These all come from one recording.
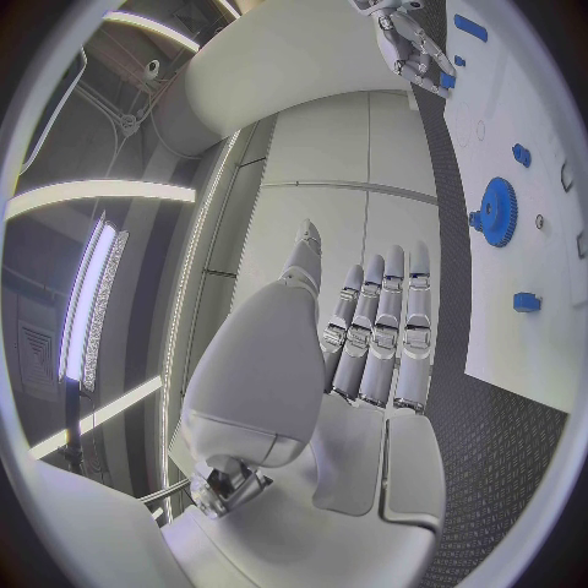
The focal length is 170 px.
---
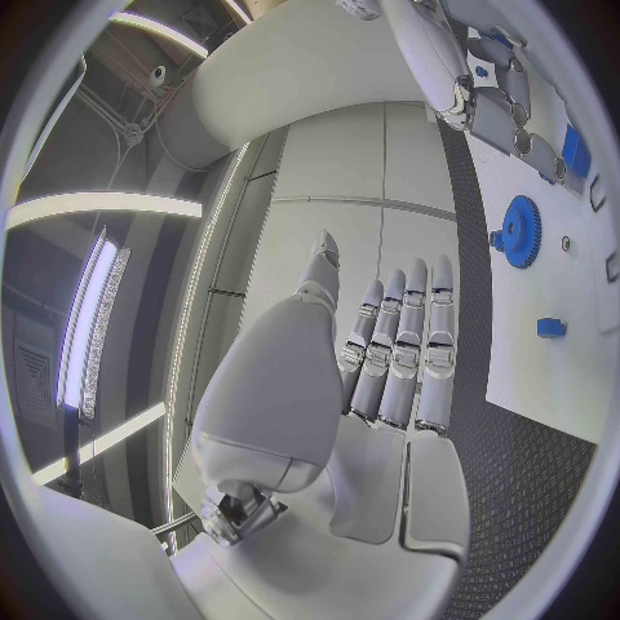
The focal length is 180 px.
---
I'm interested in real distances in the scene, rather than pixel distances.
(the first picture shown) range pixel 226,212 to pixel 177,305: 1.0m.
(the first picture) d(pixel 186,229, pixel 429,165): 2.1m.
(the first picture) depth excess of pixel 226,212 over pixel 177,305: 0.3m.
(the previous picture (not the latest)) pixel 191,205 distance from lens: 1.5m.
